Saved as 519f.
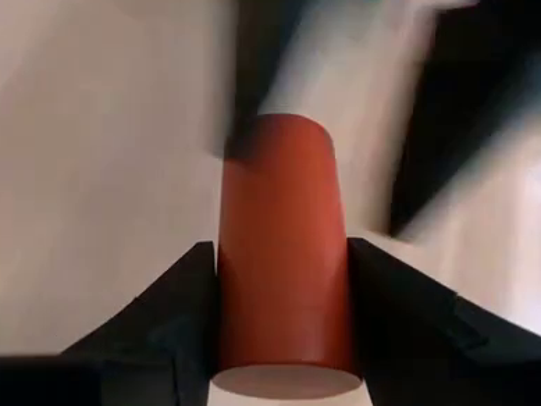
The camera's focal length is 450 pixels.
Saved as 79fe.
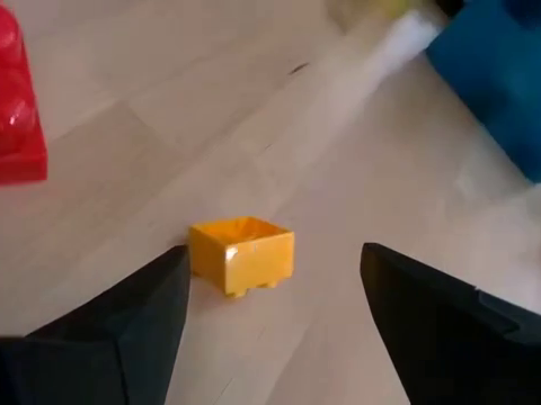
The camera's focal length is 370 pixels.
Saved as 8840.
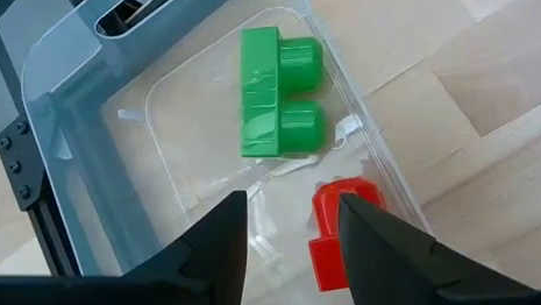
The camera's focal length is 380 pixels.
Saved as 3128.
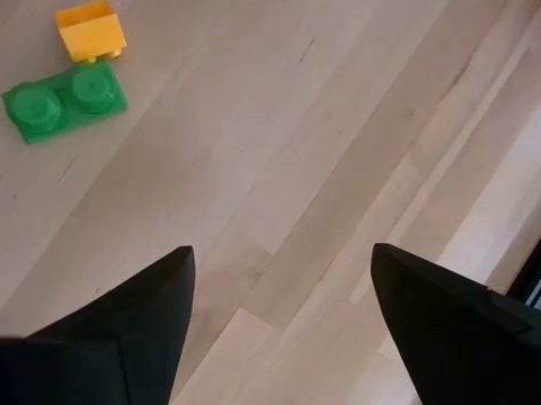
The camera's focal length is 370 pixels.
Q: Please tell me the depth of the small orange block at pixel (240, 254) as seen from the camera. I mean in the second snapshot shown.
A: Looks like 5.4 in.
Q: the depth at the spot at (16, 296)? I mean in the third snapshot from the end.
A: The depth is 4.8 in.
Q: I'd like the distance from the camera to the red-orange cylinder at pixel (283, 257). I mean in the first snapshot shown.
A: Depth: 3.5 in.
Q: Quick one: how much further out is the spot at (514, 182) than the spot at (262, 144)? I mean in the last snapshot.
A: The spot at (514, 182) is farther by 4.0 in.
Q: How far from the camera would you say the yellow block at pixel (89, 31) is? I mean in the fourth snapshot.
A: Approximately 7.6 in.
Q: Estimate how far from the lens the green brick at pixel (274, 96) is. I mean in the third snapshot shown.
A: I'd estimate 7.2 in.
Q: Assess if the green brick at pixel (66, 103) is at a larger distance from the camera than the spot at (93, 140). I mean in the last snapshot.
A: No
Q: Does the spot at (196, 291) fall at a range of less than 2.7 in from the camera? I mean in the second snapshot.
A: No
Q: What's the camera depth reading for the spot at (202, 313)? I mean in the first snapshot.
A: About 3.0 in.
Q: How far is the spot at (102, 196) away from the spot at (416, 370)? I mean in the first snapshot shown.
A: That's roughly 7.2 in.
